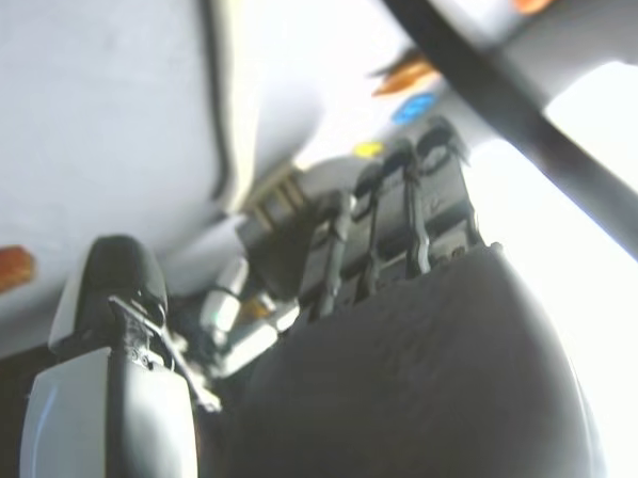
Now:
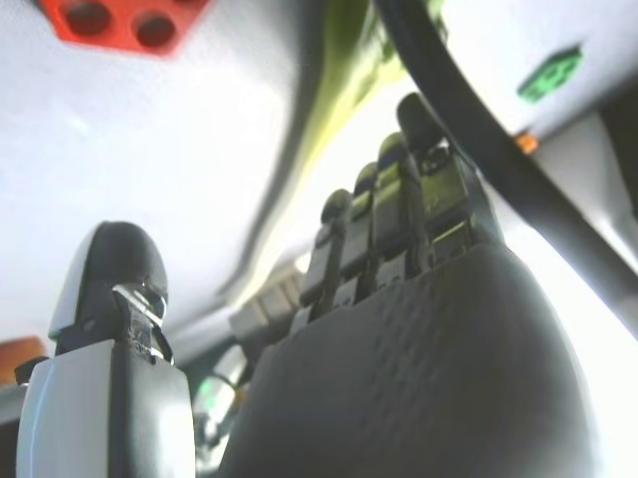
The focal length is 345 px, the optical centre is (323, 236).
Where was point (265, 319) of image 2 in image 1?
[269, 225]
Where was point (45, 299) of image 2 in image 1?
[9, 202]
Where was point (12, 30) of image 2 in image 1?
out of view
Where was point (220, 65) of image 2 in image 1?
out of view
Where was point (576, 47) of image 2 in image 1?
out of view
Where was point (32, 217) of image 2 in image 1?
out of view
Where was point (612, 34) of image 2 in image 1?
out of view
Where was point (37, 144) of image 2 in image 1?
out of view
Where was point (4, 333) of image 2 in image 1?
out of view
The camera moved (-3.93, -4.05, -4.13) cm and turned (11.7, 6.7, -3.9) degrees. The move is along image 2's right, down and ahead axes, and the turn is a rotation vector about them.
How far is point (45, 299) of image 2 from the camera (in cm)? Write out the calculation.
Same point in image 1: (9, 202)
Lens distortion: small
Corrected for the turn = (9, 202) rotated by (-11.7, -6.7, 3.9) degrees = (-70, 247)
Shift in x = -70 - 45 = -115 px
Pixels from centre = -70 - 323 = -393 px
Depth = (focal length × move right - pixels from centre × move ahead) / shift = (345 × (-3.93) - (-393) × (-4.13)) / (-115) = (-1355.85 - 1623.09) / (-115) = -2978.94 / (-115) = 25.9 cm
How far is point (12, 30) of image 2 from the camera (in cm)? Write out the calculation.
Same point in image 1: out of view, so can't triangulate
Depth ≈ 11.0 cm
